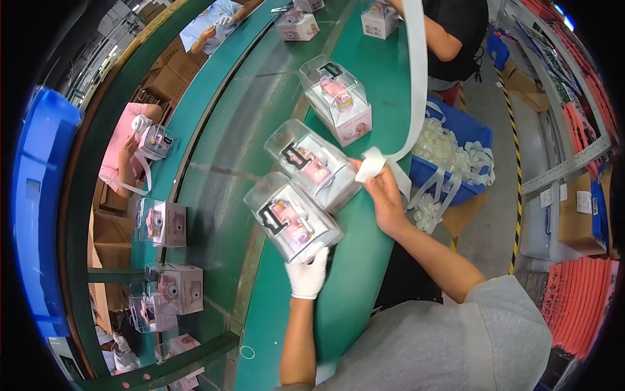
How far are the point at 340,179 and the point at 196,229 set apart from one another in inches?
19.87

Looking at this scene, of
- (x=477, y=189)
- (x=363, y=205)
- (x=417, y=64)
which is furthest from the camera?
(x=477, y=189)

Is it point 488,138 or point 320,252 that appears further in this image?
point 488,138

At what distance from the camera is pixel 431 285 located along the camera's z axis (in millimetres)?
447

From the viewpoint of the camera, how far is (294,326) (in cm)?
36.7

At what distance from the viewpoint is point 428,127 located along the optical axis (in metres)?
0.975

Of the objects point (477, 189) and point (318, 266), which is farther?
point (477, 189)

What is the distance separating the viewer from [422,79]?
0.298 m

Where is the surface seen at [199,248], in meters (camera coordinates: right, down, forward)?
(-0.394, 0.147, 0.559)

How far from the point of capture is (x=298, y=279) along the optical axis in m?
0.390

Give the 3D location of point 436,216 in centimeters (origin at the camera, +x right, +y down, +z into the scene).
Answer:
(67.7, 7.8, 101.7)

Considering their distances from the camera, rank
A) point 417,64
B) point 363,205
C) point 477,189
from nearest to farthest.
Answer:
point 417,64
point 363,205
point 477,189

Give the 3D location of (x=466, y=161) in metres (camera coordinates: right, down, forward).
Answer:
(0.835, -0.239, 0.902)

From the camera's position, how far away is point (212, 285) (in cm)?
52.2

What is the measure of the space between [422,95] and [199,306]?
0.827 metres

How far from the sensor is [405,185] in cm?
42.2

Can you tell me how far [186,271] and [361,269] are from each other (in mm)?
492

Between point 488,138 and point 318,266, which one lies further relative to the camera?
point 488,138

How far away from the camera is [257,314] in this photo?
463 millimetres

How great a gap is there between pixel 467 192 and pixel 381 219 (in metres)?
0.773

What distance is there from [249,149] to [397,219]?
473mm

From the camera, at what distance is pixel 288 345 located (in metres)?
0.356

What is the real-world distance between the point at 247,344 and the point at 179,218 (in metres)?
0.464
